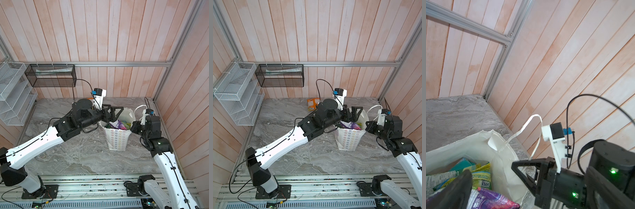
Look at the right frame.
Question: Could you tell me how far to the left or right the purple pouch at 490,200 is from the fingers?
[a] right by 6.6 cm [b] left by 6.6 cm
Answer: b

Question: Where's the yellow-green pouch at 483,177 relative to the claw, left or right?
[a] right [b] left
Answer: b

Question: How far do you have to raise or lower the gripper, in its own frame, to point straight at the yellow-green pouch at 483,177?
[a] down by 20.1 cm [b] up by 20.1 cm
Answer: a

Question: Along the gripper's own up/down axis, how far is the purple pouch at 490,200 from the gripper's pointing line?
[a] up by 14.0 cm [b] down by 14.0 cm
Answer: b

